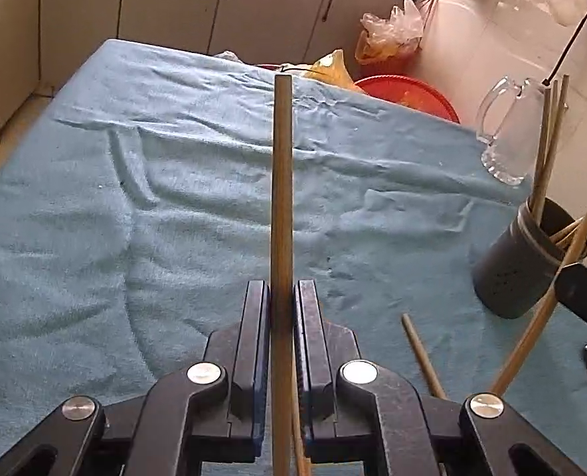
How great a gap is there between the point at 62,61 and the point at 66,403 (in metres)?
1.737

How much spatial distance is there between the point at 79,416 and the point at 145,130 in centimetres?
36.6

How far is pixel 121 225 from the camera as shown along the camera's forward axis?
0.306 meters

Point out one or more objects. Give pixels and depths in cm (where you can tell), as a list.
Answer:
- red basin [412, 93]: 97.9 cm
- glass mug [511, 129]
- dark grey holder [518, 269]: 33.2 cm
- blue cloth [84, 276]: 26.5 cm
- wooden chopstick [282, 209]: 11.7 cm

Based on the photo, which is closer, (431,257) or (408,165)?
(431,257)

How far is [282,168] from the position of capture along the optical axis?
115mm

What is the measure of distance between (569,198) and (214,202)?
0.647 meters

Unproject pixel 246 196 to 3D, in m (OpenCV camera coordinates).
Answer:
(-0.043, -0.038, 0.373)

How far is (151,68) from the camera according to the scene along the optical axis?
478 mm

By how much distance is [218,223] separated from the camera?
341 millimetres

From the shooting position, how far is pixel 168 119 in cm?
41.7

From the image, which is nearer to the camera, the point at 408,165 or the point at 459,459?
the point at 459,459

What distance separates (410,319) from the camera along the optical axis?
1.090 feet

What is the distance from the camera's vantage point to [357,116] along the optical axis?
0.550m

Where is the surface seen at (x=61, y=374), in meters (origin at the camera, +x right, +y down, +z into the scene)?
(-0.141, 0.089, 0.213)

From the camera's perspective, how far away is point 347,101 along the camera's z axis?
0.570 metres

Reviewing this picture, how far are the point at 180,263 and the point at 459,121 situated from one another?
94.6cm
